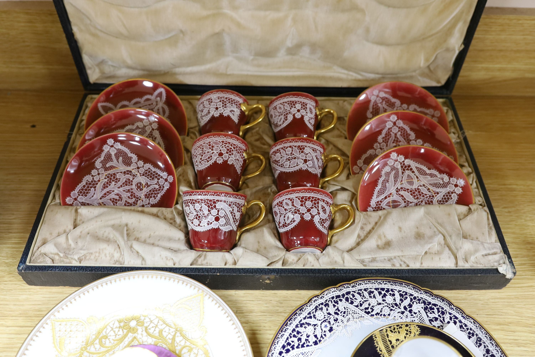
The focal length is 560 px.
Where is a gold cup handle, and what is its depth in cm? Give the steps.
Position in the image: (347, 222)
Endpoints: (328, 244), (348, 204)
Size in pixels = sqrt((348 - 328)^2 + (244 - 204)^2) = 45 px
True size ≈ 4.1 cm
Depth = focal length * true size / size in pixels = 560 * 4.1 / 45 = 51.0 cm
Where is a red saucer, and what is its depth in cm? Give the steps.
Position in the image: (120, 173)
Endpoints: (63, 174), (174, 173)
Size in pixels = sqrt((174 - 63)^2 + (174 - 173)^2) = 111 px
True size ≈ 10.9 cm
Depth = focal length * true size / size in pixels = 560 * 10.9 / 111 = 55.0 cm
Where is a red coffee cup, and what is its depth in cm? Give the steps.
Position in the image: (306, 218)
Endpoints: (273, 216), (352, 221)
Size in pixels = sqrt((352 - 273)^2 + (221 - 216)^2) = 79 px
True size ≈ 7.1 cm
Depth = focal length * true size / size in pixels = 560 * 7.1 / 79 = 50.3 cm
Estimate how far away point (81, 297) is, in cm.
46.4
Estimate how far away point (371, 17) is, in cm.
58.9
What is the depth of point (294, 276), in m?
0.487
